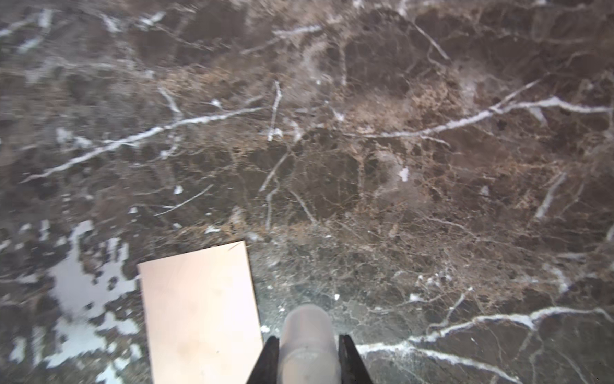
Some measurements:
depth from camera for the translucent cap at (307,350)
8.0 cm
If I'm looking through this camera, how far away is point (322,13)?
22.9 cm
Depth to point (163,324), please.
21.9 cm
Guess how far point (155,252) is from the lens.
22.7 cm
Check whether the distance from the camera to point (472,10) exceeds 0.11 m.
Yes
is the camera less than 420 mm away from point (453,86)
Yes
